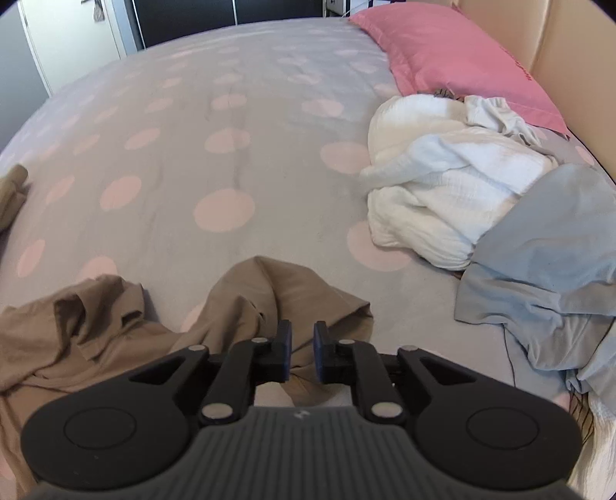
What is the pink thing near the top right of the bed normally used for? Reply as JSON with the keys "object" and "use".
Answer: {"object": "pillow", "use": "supporting the head while resting or sleeping"}
What's the range from the camera to the light blue garment at 546,261?
Answer: About 19.7 centimetres.
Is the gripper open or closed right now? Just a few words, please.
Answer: Open, with a small gap
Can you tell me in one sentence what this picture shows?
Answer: A black two-fingered gripper is held over a bed with a grey, pink-dotted sheet, where crumpled brown, white and grey-blue cloths lie about and a pink pillow rests at the far side.
Camera-to-pink pillow at 454,54 range?
Answer: About 49.4 centimetres.
Report the point-to-point distance between the pink pillow at 454,54 and pixel 233,243.
Answer: About 67.9 centimetres.
